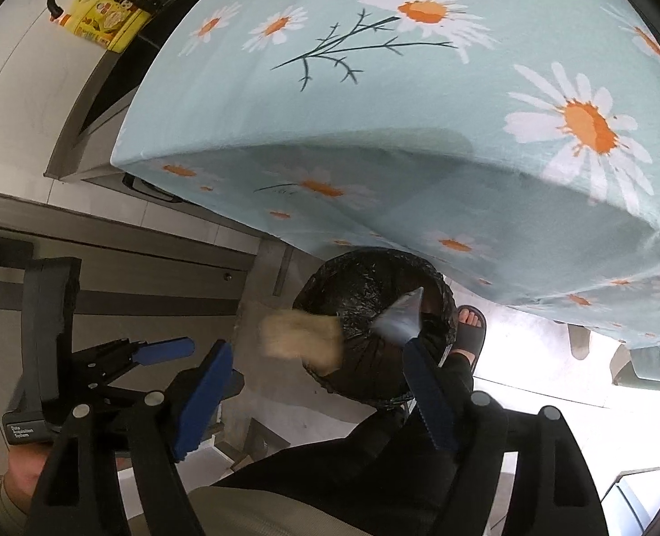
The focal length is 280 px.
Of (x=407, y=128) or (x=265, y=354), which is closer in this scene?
(x=407, y=128)

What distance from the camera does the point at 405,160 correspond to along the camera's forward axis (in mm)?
79

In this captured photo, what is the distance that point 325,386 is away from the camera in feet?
1.37

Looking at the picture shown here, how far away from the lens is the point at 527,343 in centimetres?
72.6

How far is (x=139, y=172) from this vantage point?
181mm

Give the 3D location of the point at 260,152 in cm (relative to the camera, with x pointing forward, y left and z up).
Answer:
(10.5, 2.8, 4.8)

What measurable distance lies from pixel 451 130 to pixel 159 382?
112.7 cm

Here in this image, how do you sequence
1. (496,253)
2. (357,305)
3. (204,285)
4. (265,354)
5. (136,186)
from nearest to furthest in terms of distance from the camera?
(496,253) < (136,186) < (357,305) < (204,285) < (265,354)

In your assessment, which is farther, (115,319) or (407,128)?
(115,319)

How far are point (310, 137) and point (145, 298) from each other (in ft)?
2.87

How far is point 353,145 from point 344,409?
1.05 metres

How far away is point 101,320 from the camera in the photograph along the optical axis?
23.26 inches

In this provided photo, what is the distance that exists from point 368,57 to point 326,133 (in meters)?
0.04

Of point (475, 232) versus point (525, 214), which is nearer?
point (525, 214)

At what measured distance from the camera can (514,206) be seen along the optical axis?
0.259 feet

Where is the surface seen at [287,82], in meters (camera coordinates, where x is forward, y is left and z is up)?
(0.091, 0.016, 0.074)

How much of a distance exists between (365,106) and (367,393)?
424mm

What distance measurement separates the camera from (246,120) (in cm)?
9.7

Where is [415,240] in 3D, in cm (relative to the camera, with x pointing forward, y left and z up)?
(20.9, -6.7, 2.1)

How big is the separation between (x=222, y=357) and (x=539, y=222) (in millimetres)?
131

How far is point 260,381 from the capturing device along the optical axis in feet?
3.65

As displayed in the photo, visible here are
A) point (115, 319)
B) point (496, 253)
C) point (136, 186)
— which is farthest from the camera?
point (115, 319)

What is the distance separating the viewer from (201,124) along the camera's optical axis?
4.38 inches
